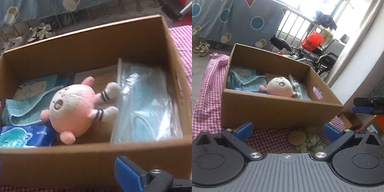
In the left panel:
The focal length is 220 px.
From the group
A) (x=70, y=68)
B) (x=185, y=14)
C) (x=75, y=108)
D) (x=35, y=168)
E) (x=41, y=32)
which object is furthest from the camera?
(x=41, y=32)

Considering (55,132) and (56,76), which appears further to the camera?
(56,76)

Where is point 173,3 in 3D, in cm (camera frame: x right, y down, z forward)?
(41.1, -47.2, 104.3)

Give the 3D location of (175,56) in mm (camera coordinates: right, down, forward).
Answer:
(124, -60, 328)

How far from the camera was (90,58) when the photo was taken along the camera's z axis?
478 mm

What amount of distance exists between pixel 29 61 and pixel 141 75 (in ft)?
0.833

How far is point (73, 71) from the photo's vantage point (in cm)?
50.7

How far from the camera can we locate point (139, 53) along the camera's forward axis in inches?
18.00

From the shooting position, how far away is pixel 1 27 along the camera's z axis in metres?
1.849

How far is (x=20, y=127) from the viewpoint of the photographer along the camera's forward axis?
0.410 m

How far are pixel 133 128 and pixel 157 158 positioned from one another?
0.125 m

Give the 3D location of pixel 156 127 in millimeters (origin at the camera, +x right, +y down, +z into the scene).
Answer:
(96, 48, 344)

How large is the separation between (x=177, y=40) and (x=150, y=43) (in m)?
0.132

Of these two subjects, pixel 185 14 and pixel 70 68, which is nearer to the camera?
pixel 70 68

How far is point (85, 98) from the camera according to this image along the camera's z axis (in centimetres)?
36.5

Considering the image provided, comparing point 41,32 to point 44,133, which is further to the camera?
point 41,32

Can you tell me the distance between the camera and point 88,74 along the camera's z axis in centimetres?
49.5

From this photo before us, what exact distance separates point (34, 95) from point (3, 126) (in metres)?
0.105

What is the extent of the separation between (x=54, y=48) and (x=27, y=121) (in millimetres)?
166

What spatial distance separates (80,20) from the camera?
6.051 feet

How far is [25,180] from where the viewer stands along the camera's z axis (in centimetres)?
32.3

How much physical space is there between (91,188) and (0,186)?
0.178 meters

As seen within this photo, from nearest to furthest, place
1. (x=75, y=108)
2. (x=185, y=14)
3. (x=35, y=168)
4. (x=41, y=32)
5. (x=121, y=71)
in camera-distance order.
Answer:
(x=35, y=168) < (x=75, y=108) < (x=121, y=71) < (x=185, y=14) < (x=41, y=32)
